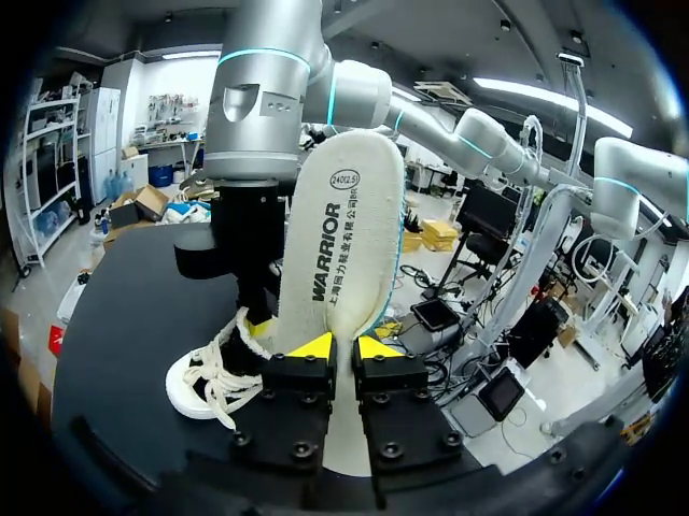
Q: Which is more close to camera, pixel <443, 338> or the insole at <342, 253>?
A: The insole at <342, 253>
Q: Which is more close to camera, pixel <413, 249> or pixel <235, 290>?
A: Pixel <235, 290>
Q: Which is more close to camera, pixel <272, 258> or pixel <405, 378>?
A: Pixel <405, 378>
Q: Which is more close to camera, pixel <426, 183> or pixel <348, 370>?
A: Pixel <348, 370>
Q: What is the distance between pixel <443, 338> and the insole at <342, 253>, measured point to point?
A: 114.8 centimetres
